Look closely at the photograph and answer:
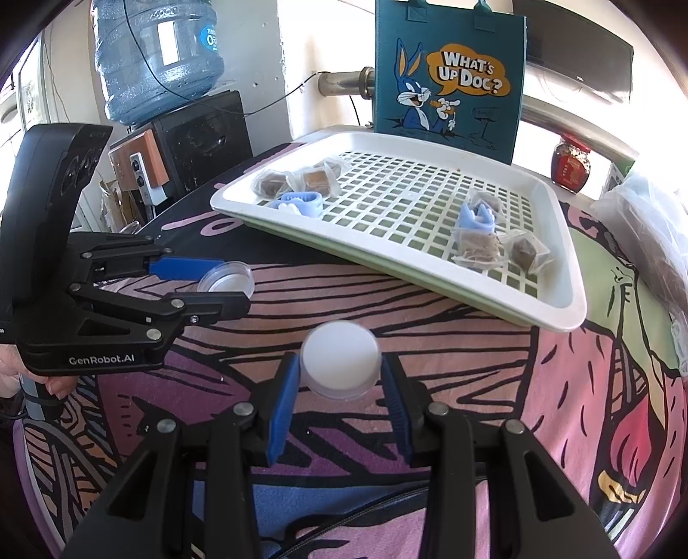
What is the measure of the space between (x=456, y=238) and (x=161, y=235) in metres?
0.300

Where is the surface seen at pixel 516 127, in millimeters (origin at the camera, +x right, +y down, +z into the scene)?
(275, -255, 284)

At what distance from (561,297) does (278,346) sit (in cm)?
18.5

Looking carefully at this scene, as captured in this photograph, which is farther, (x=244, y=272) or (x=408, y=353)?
(x=244, y=272)

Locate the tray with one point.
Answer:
[572, 318]

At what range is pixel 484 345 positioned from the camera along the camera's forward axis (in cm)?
14.1

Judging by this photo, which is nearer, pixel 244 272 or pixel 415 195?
pixel 244 272

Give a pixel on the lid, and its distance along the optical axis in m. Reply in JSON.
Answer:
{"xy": [226, 277], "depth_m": 0.175}

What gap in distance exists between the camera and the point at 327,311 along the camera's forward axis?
0.548 ft

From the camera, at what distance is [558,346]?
5.19 inches

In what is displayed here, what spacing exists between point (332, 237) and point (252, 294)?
7.1cm

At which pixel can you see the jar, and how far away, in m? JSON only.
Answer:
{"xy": [341, 363], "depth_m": 0.117}

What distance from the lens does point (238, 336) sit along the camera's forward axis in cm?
15.6

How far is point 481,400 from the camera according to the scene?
11.8cm

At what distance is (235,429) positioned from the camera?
0.217ft

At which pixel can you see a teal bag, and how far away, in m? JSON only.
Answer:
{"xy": [447, 78], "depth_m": 0.301}

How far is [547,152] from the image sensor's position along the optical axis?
0.365 meters

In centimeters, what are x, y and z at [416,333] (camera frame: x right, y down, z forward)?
(4.5, 2.6, 15.2)

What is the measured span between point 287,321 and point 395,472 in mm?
108

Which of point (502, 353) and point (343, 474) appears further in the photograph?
point (502, 353)

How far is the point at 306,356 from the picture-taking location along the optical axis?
0.120 meters
